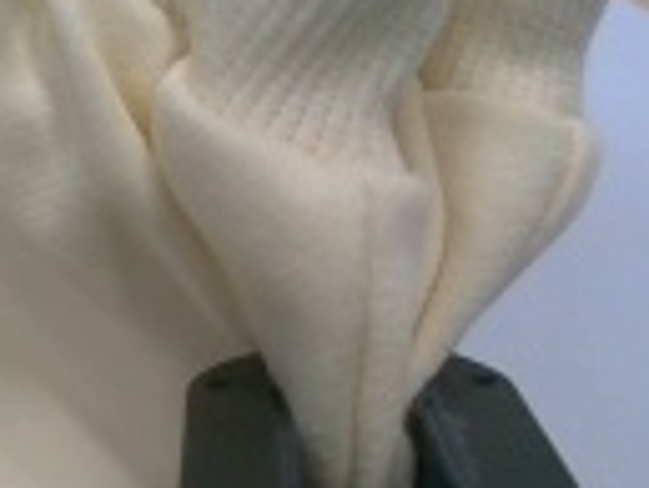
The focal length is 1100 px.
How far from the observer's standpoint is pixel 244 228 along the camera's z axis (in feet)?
0.283

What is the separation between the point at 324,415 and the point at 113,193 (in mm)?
26

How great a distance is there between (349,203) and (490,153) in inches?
0.65

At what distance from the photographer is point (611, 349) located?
0.764 ft

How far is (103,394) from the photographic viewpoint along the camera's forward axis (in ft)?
0.366

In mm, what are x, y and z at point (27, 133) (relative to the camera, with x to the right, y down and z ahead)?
(-26, -9, 94)

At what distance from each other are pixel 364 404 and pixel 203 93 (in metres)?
0.028

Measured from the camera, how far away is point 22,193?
3.77 inches

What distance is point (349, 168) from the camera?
8.7 cm

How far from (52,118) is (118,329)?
23 millimetres

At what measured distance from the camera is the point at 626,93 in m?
0.283

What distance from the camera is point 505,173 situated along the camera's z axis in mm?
96

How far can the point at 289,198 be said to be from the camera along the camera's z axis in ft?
0.278

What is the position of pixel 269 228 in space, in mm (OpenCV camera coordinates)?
(-4, -1, 85)

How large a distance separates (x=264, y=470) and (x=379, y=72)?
0.106 feet

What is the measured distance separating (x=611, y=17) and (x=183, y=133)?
0.774ft

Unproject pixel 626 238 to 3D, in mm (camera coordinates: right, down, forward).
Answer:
(67, 0, 252)

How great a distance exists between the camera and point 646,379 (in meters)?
0.228
